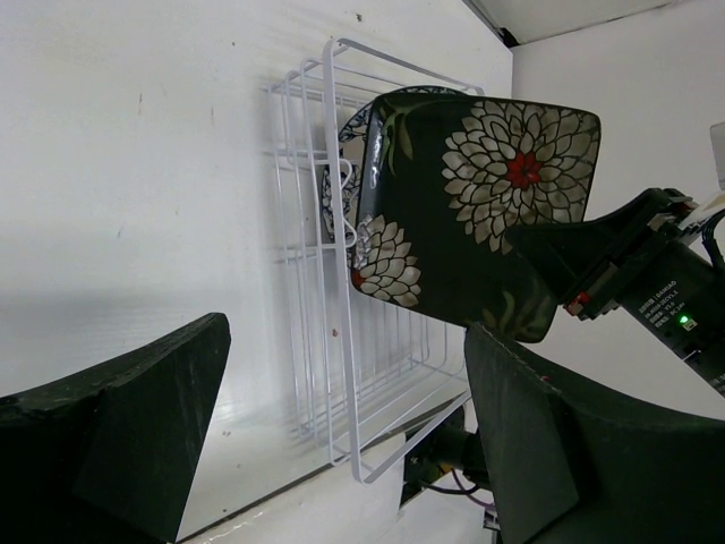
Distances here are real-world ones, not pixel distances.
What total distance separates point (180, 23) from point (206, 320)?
0.335m

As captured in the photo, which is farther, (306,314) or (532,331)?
(306,314)

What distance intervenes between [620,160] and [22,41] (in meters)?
0.907

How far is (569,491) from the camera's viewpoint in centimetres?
7.3

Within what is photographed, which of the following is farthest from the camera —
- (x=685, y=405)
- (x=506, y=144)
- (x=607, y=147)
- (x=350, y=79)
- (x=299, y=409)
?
(x=607, y=147)

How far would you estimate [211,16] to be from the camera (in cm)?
38.6

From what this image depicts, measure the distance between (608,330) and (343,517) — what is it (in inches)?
24.10

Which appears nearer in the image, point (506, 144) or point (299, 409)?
point (506, 144)

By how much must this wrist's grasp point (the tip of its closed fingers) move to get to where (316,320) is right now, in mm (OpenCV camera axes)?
(-47, 34, 365)

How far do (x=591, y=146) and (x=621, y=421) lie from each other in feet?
1.092

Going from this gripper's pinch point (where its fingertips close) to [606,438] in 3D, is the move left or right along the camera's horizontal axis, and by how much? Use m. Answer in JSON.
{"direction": "right", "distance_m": 0.040}

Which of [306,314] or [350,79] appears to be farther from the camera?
[350,79]

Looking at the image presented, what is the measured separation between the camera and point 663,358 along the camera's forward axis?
2.621ft

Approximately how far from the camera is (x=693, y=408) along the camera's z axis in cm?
76.9

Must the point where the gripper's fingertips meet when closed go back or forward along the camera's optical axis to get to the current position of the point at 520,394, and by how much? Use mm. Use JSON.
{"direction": "back", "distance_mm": 54}

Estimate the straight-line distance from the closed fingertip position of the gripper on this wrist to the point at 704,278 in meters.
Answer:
0.249

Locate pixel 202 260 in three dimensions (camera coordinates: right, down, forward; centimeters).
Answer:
(-14.2, -1.4, 39.4)

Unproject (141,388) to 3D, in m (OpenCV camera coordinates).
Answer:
(-0.046, 0.023, 0.092)

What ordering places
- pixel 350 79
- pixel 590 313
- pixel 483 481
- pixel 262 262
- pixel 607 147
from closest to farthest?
pixel 590 313 < pixel 262 262 < pixel 350 79 < pixel 483 481 < pixel 607 147

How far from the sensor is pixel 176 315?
1.235ft

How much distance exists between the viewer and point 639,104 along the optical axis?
32.32 inches

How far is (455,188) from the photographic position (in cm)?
38.4

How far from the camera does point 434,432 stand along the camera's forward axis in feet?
2.420

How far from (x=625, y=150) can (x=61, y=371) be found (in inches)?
36.84

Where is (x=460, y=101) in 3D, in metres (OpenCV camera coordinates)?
(0.081, -0.144, 0.365)

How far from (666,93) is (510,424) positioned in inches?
36.86

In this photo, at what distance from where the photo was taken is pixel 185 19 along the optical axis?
367mm
